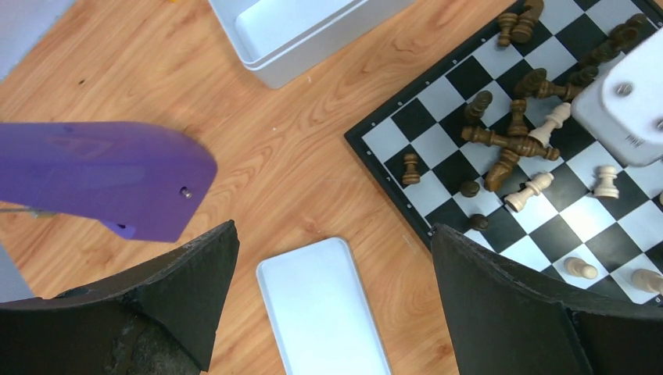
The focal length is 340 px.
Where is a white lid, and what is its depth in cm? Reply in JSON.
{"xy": [324, 312], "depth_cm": 34.1}
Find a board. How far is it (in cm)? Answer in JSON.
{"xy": [388, 139], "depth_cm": 32.3}
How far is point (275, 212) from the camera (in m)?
0.358
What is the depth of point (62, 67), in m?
0.422
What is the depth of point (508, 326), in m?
0.085
